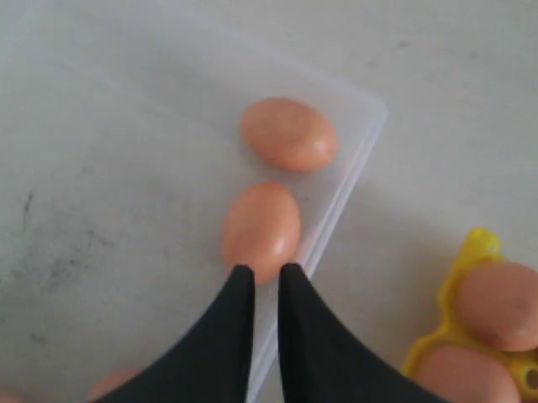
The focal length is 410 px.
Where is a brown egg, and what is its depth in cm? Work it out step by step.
Position in the image: (288, 133)
Edge pixels: (243, 113), (335, 155)
Size in pixels = sqrt((335 - 243)**2 + (155 - 113)**2) = 101 px
Actual size ~ 5.7 cm
Depth = focal length * actual size / size in pixels = 410 * 5.7 / 101 = 23.1 cm
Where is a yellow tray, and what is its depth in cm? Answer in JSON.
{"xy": [481, 247], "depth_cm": 22.7}
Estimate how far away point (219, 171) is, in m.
0.256
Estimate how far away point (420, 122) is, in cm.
27.2
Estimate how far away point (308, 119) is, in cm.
22.2
